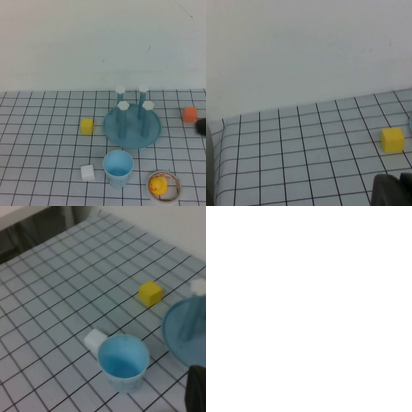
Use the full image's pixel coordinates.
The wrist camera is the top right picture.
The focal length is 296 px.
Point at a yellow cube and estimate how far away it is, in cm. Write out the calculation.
Position in the image: (393, 139)
Edges: (391, 127), (393, 152)
Size in pixels = √((393 - 391)² + (152 - 127)²) = 25 px
Physical size ≈ 5.2 cm
Distance = focal length · physical size / size in pixels = 296 · 5.2 / 25 = 61.6 cm
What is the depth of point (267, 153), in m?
0.664
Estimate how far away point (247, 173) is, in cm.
62.9
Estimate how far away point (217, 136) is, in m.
0.764
